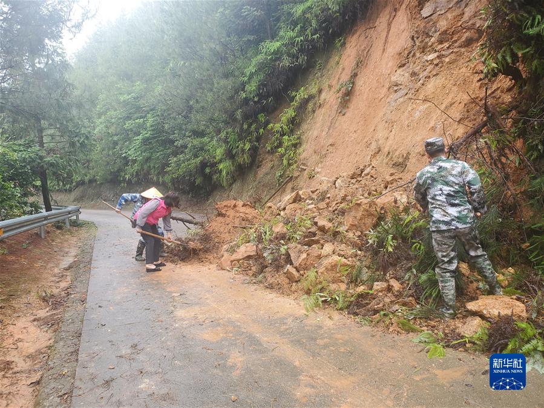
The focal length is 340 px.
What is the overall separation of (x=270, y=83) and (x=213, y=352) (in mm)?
11386

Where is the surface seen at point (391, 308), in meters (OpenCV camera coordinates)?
(1.45, 1.27, 4.10)

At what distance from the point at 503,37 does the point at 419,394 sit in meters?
4.44

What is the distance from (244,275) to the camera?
21.5ft

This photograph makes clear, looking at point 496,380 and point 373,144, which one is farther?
point 373,144

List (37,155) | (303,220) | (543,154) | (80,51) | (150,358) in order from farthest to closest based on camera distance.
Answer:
1. (80,51)
2. (37,155)
3. (303,220)
4. (543,154)
5. (150,358)

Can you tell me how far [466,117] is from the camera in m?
5.95

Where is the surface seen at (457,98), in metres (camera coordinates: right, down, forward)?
(3.50, -1.98, 6.39)

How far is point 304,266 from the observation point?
5.52m

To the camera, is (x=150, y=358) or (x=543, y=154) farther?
(x=543, y=154)

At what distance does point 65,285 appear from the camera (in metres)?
6.52

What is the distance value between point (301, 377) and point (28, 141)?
546 inches

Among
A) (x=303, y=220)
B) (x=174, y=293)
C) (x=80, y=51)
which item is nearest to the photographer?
(x=174, y=293)

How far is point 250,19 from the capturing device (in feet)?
44.4

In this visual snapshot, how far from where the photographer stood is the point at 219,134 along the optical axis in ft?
52.4

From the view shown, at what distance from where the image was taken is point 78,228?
14094 mm

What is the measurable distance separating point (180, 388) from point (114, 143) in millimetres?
28314

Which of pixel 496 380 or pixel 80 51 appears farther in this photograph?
pixel 80 51

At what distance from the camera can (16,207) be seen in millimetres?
9492

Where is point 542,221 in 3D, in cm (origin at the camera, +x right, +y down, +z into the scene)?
(320, 21, 400)

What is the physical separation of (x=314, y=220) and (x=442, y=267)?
2900 millimetres

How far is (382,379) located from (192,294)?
3471mm

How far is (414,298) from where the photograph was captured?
4.15 meters
